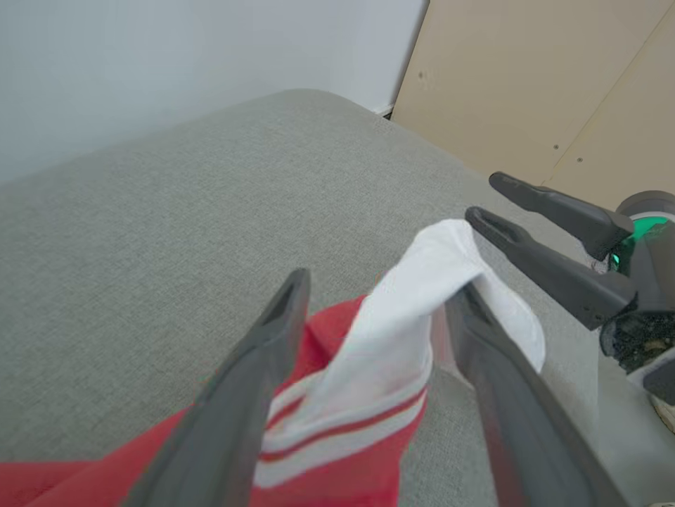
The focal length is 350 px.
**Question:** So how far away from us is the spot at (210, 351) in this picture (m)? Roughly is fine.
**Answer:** ~0.20 m

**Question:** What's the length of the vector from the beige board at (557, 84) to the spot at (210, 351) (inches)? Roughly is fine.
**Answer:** ~41 in

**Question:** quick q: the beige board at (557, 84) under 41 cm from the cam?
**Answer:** no

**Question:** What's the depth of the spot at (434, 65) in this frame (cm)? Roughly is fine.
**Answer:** ~104 cm

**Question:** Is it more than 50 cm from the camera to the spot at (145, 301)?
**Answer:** no

